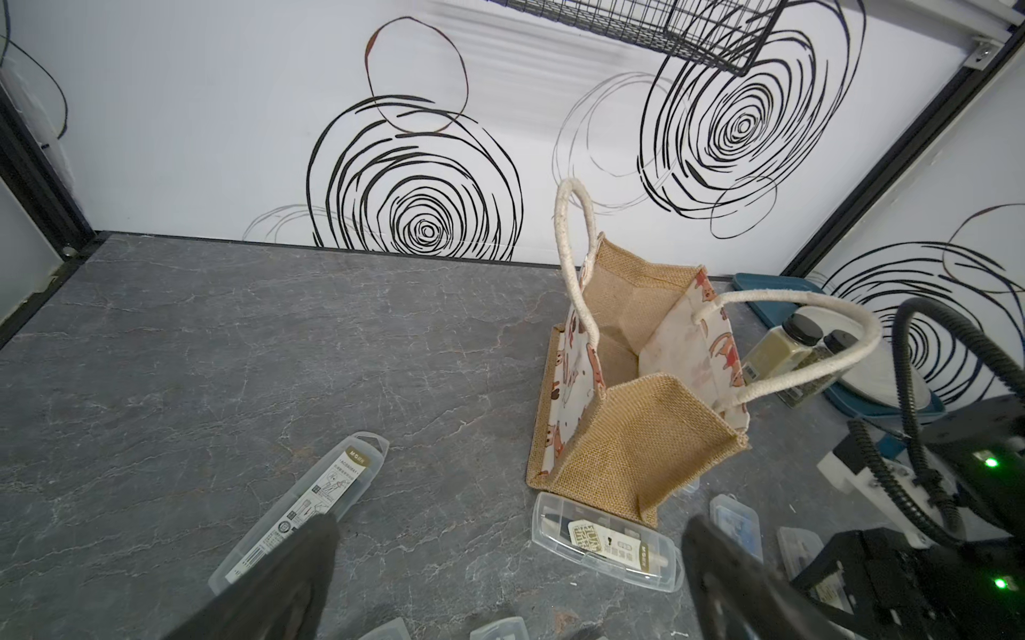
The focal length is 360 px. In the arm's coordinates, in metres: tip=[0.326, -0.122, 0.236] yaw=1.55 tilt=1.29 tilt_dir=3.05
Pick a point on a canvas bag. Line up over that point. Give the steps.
Canvas bag: pixel (638, 399)
Spot straight below the gripper: below the picture
Gap right in the picture ≈ 0.130 m
Gap up in the picture ≈ 0.133 m
Picture right, in the arm's axes = (cos(yaw), sin(yaw)) = (cos(1.55), sin(1.55)) = (0.021, 1.000)
Picture up, in the arm's axes = (-sin(yaw), cos(yaw)) = (-1.000, 0.021)
Move = gap right × picture right + gap up × picture up = 0.130 × (0.021, 1.000) + 0.133 × (-1.000, 0.021) = (-0.130, 0.133) m
Goal = tip + move = (0.326, -0.122) + (-0.130, 0.133) = (0.196, 0.011) m
Length of the move = √((-0.130)² + 0.133²) = 0.186 m
Lined up before moving (within 0.02 m)? 0.186 ≥ 0.02, so no
